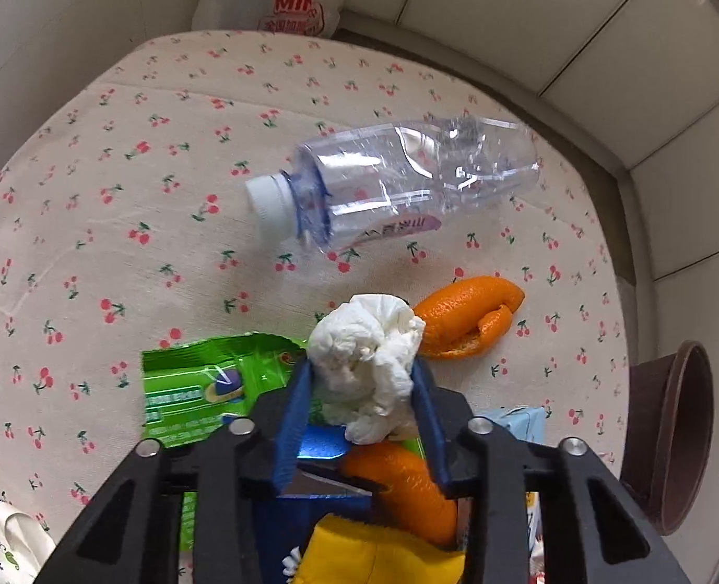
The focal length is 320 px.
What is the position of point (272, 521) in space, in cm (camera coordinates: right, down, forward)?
(-3.0, 8.1, 8.9)

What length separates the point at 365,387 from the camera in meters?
0.115

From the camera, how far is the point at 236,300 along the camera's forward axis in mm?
151

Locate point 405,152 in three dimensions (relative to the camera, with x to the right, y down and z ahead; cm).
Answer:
(2.3, -6.8, 14.5)

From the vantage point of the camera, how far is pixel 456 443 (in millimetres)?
74

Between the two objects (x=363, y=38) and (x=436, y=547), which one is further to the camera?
(x=363, y=38)

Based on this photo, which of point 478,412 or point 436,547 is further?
point 478,412

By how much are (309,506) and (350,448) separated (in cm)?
3.0

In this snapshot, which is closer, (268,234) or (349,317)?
(349,317)

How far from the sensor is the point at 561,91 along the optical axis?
57.2 cm

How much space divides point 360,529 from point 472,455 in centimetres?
5.7

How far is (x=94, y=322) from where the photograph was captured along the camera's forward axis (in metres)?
0.127

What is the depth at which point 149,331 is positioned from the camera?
0.135 metres

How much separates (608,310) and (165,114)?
1.260 ft

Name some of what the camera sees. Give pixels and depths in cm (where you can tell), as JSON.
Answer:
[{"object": "yellow packet", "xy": [367, 573]}, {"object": "clear plastic bottle", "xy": [399, 186]}, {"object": "crumpled white tissue", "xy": [367, 359], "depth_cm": 11.0}, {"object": "green wrapper", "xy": [201, 384], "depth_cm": 12.6}, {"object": "cherry-print table", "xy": [107, 202], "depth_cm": 14.4}]

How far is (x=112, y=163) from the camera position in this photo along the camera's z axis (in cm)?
15.0

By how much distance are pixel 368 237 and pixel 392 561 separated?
140 mm

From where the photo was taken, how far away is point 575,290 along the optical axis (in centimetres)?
21.2
